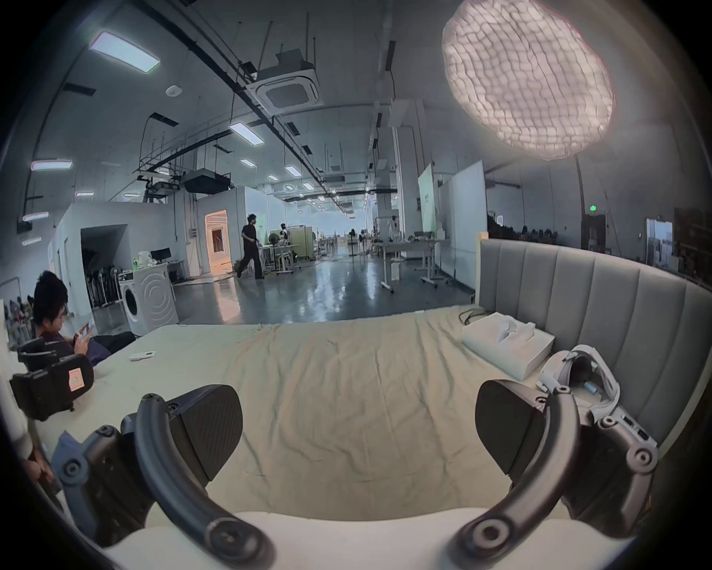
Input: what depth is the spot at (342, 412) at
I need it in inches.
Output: 17.6 in
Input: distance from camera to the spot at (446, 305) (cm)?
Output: 242.3 cm
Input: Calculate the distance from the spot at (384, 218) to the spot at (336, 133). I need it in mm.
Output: 3459 mm
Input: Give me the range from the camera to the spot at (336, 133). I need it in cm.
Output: 602.0 cm
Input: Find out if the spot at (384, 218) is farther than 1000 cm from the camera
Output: No
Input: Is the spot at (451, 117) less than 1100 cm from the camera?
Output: Yes
